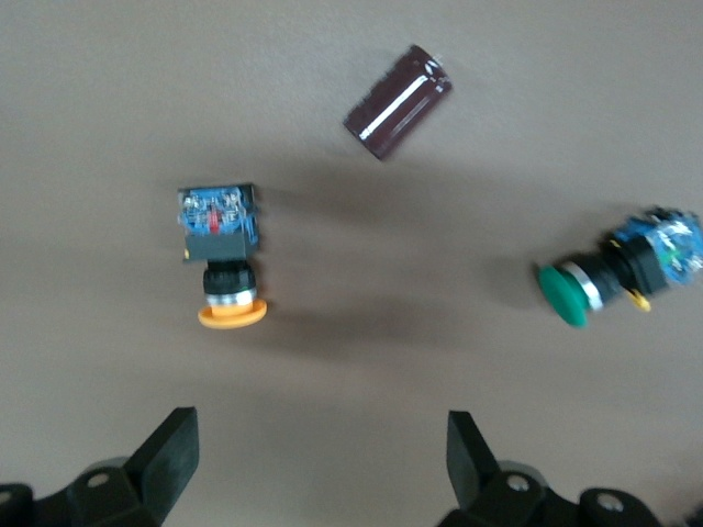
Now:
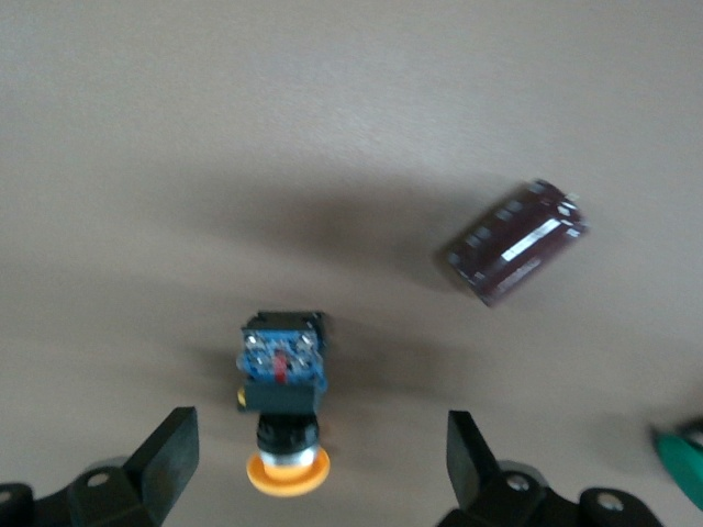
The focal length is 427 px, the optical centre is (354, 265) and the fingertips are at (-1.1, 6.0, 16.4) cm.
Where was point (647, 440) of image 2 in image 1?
[531, 277]
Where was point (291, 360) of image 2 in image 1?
[222, 214]
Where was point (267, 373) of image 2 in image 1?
[203, 227]
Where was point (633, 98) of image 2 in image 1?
out of view
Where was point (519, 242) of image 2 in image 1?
[395, 99]
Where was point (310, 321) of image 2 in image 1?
[238, 186]
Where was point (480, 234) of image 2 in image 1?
[366, 96]
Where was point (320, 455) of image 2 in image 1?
[258, 300]
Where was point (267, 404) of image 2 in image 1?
[205, 252]
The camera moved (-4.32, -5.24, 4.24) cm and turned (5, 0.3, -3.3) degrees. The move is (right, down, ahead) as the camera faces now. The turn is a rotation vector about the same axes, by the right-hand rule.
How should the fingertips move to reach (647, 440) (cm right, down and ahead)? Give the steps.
Match in image 1: (531, 277)
Lens distortion: small
Corrected for the turn = (531, 277) rotated by (-5, -0.3, 3.3) degrees = (528, 325)
Shift in x = 528 − 647 = -119 px
Pixels from centre = 528 − 354 = 174 px
Depth = (focal length × move right − pixels from centre × move ahead) ÷ shift = (427 × (-4.32) − 174 × 4.24) ÷ (-119) = (-1844.64 − 737.76) ÷ (-119) = -2582.4 ÷ (-119) = 21.7 cm
Right of the camera ≈ 15.1 cm
Down from the camera ≈ 9.1 cm
From the fingertips = (right, down, depth) − fingertips = (15.1, 9.1, 21.7) − (-1.1, 6.0, 16.4) = (16.2, 3.1, 5.3) cm
Between the fingers? no
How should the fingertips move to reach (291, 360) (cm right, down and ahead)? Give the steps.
Match in image 1: (222, 214)
Lens distortion: small
Corrected for the turn = (222, 214) rotated by (-5, -0.3, 3.3) degrees = (223, 244)
Shift in y = 244 − 360 = -116 px
Pixels from centre = 244 − 265 = -21 px
Depth = (focal length × move down − pixels from centre × move ahead) ÷ shift = (427 × (-5.24) − (-21) × 4.24) ÷ (-116) = (-2237.48 − (-89.04)) ÷ (-116) = -2148.44 ÷ (-116) = 18.5 cm
Right of the camera = (x − centre x) × depth ÷ focal length = (291 − 354) × 18.5 ÷ 427 = -2.7 cm
Down from the camera = (y − centre y) × depth ÷ focal length = (360 − 265) × 18.5 ÷ 427 = 4.1 cm
From the fingertips = (right, down, depth) − fingertips = (-2.7, 4.1, 18.5) − (-1.1, 6.0, 16.4) = (-1.6, -1.9, 2.1) cm
Between the fingers? no
